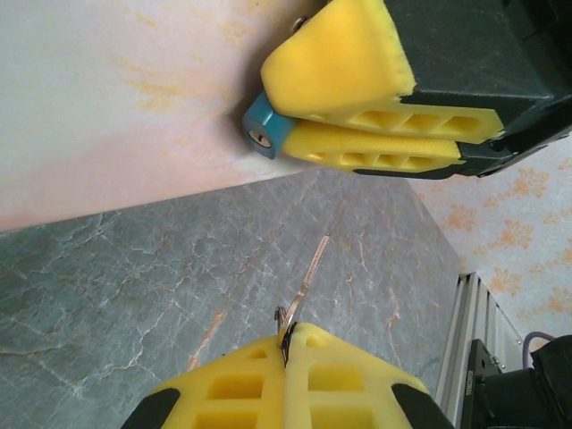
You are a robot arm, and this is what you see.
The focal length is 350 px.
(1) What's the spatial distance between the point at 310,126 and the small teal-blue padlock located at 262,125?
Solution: ~20 mm
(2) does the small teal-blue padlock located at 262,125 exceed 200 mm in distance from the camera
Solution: No
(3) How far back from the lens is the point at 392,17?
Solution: ~88 mm
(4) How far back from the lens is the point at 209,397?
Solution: ~65 mm
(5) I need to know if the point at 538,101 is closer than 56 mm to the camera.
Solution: No
